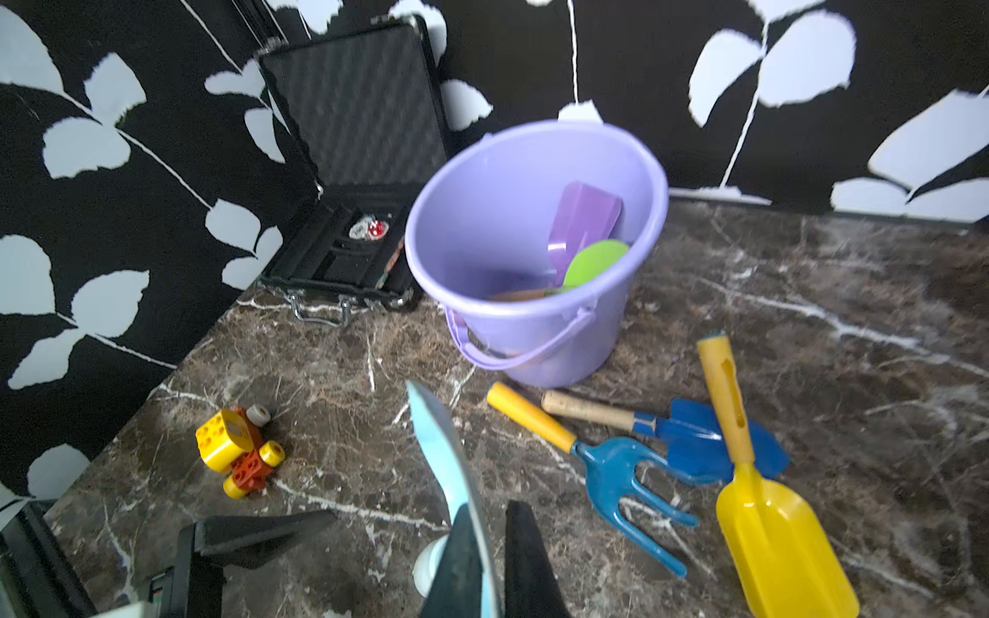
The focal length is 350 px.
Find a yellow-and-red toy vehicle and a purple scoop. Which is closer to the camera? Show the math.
Yellow-and-red toy vehicle: at (235, 451), depth ≈ 38.0 cm
Purple scoop: at (589, 209), depth ≈ 34.4 cm
Compare the depths: 34.4 < 38.0
Closer: purple scoop
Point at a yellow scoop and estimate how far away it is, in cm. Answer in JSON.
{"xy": [795, 582], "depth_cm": 25.1}
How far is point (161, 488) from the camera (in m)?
0.443
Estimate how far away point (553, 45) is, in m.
0.434
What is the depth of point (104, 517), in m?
0.441
